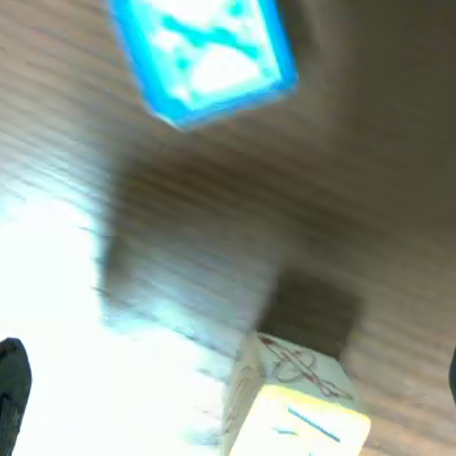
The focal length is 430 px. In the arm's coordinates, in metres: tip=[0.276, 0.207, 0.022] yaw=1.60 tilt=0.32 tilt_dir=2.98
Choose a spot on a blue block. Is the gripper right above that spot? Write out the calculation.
Blue block: pixel (203, 50)
Where the gripper would land: (224, 321)
Offset right in the picture ≈ -0.006 m
Offset up in the picture ≈ 0.070 m
Picture right, in the arm's axes = (cos(yaw), sin(yaw)) = (cos(1.60), sin(1.60)) = (-0.029, 1.000)
Picture up, in the arm's axes = (-sin(yaw), cos(yaw)) = (-1.000, -0.029)
Move = offset right × picture right + offset up × picture up = -0.006 × (-0.029, 1.000) + 0.070 × (-1.000, -0.029) = (-0.070, -0.008) m
Goal = tip + move = (0.276, 0.207) + (-0.070, -0.008) = (0.206, 0.199) m
Distance to move = √((-0.070)² + (-0.008)²) = 0.070 m
Lined up (within 0.02 m)? 0.070 ≥ 0.02, so no
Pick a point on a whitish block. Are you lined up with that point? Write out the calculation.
Whitish block: pixel (295, 393)
Where the gripper would land: (224, 321)
Offset right in the picture ≈ 0.016 m
Offset up in the picture ≈ -0.007 m
Picture right, in the arm's axes = (cos(yaw), sin(yaw)) = (cos(1.60), sin(1.60)) = (-0.029, 1.000)
Picture up, in the arm's axes = (-sin(yaw), cos(yaw)) = (-1.000, -0.029)
Move = offset right × picture right + offset up × picture up = 0.016 × (-0.029, 1.000) + (-0.007) × (-1.000, -0.029) = (0.007, 0.016) m
Goal = tip + move = (0.276, 0.207) + (0.007, 0.016) = (0.283, 0.223) m
Distance to move = √(0.007² + 0.016²) = 0.017 m
Lined up (within 0.02 m)? 0.017 < 0.02, so yes
